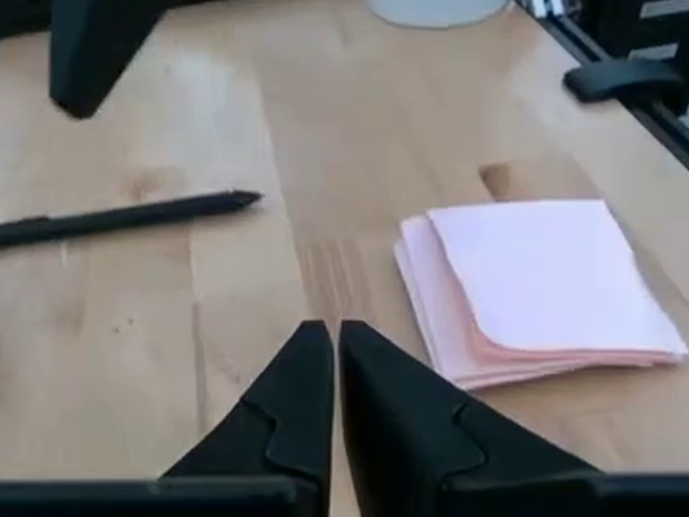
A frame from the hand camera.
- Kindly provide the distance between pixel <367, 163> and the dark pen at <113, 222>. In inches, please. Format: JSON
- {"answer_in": 5.0}
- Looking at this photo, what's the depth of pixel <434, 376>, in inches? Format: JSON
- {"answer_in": 3.3}
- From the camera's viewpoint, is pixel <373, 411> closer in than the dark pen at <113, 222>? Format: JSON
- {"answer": true}
